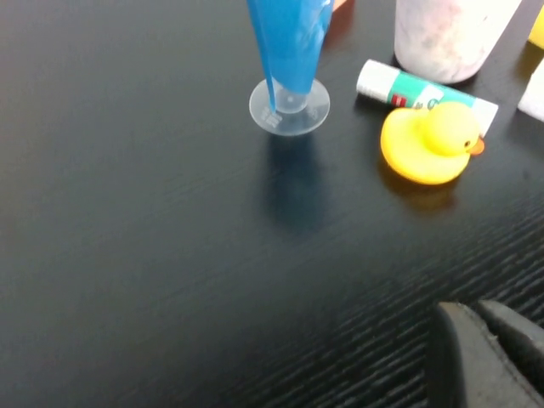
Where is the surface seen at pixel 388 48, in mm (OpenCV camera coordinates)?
(78, -111, 358)

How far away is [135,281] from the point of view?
0.265 metres

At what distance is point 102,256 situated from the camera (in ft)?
0.900

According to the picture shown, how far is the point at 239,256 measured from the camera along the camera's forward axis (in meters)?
0.272

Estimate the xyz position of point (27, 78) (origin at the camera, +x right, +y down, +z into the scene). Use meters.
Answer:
(-0.167, -0.089, 0.354)

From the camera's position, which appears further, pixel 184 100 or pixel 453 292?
pixel 184 100

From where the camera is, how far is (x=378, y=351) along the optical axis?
9.49 inches

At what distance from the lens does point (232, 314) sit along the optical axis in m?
0.254

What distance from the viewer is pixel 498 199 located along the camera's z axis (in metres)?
0.286

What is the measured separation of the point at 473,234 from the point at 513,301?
4.0cm

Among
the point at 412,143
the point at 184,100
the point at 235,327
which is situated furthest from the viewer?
the point at 184,100

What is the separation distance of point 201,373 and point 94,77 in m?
0.219

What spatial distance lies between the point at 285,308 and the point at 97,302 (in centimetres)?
9.4

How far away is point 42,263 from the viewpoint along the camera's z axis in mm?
274

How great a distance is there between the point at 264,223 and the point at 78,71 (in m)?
0.180

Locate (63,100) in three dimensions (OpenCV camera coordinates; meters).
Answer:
(-0.138, -0.071, 0.341)

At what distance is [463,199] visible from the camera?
0.941ft

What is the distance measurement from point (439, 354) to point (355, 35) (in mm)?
302

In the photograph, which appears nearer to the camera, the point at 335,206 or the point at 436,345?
the point at 436,345

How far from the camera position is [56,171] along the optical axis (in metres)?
0.308

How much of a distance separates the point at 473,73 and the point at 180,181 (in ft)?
0.648

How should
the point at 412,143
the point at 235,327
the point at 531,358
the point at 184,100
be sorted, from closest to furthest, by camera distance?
the point at 531,358, the point at 235,327, the point at 412,143, the point at 184,100
